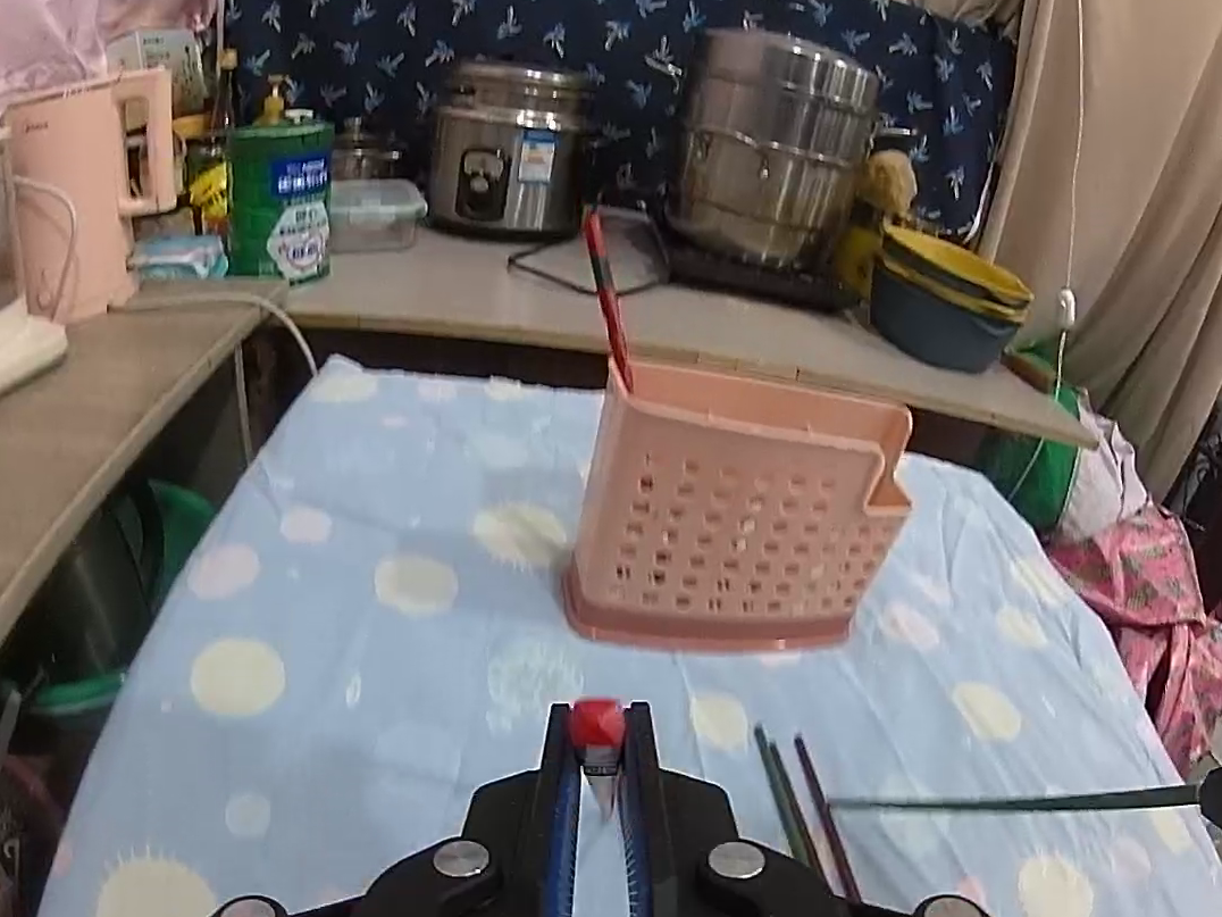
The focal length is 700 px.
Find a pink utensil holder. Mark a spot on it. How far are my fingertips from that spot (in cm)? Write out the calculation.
Where the fingertips would meet: at (598, 723), depth: about 13.1 cm
Pink utensil holder: at (745, 508), depth: about 34.6 cm
Forward = object depth - fingertip depth = 34.6 - 13.1 = 21.5 cm
Right of the fingertips: about 7.4 cm
Down from the fingertips: about -5.1 cm
Distance = sqrt(forward^2 + right^2 + down^2) = sqrt(21.5^2 + 7.4^2 + (-5.1)^2) = 23.3 cm
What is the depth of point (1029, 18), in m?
0.790
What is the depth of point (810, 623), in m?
0.413
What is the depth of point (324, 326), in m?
0.668
